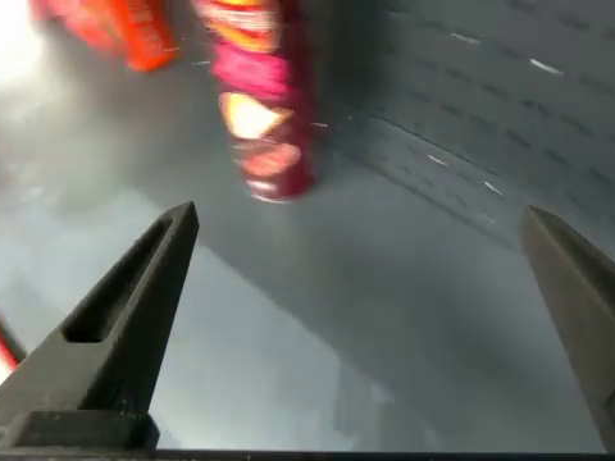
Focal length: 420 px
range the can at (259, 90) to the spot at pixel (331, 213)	11.9 cm.
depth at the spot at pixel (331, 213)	35.5 cm.
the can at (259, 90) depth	28.2 cm.
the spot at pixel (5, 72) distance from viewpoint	49.8 cm.
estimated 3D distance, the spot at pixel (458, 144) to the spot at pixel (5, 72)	51.2 cm.
